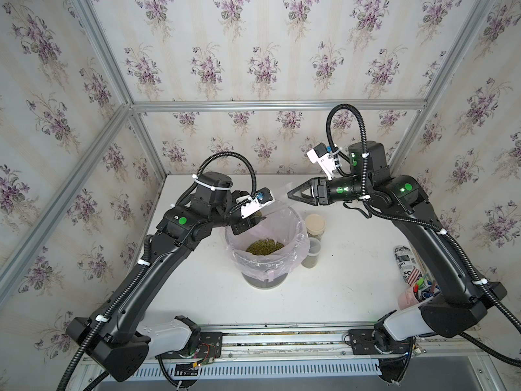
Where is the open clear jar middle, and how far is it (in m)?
(310, 261), 0.912 m
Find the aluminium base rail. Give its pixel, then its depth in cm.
(291, 352), 73.8 cm
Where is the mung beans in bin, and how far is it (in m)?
(263, 247), 0.933 m
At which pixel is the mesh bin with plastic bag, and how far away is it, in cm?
(265, 254), 65.9 cm
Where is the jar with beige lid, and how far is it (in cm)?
(316, 227), 85.6 cm
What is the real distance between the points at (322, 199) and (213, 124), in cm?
72.6
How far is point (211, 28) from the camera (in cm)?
79.3
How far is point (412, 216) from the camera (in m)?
0.434
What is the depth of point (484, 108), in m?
0.756
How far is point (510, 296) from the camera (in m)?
0.682
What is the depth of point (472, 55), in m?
0.783
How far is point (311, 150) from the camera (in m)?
0.576
